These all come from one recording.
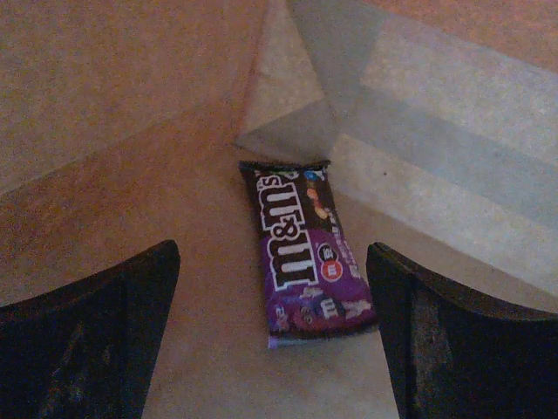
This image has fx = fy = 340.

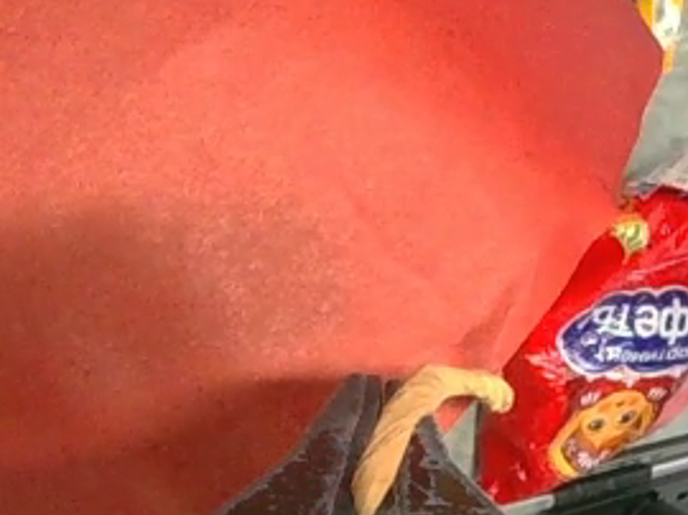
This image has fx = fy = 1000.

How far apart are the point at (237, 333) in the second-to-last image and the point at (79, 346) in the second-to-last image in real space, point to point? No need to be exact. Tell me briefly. I get 10 cm.
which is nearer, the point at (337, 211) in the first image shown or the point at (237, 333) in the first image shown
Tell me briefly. The point at (237, 333) in the first image shown, I think.
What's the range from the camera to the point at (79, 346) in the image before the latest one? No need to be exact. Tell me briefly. Approximately 8 cm.
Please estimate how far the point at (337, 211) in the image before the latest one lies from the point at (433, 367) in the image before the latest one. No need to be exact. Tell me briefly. Around 15 cm.
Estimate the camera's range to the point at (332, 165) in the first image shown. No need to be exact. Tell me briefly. About 23 cm from the camera.
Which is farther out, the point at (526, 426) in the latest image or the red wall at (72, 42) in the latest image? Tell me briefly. That's the point at (526, 426) in the latest image.
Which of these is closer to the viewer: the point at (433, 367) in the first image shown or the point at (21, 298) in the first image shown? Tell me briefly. The point at (433, 367) in the first image shown, it seems.
